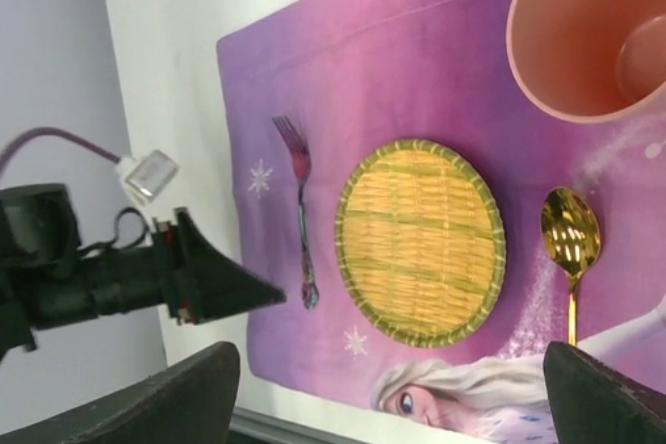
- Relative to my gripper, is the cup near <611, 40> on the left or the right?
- Right.
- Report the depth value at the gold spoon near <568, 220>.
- 34.7 cm.
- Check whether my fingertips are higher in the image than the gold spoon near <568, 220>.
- No.
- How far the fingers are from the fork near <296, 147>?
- 42.6 cm.
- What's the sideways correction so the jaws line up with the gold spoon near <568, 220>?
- Right 11.6 cm.
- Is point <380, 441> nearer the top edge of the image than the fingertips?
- No.
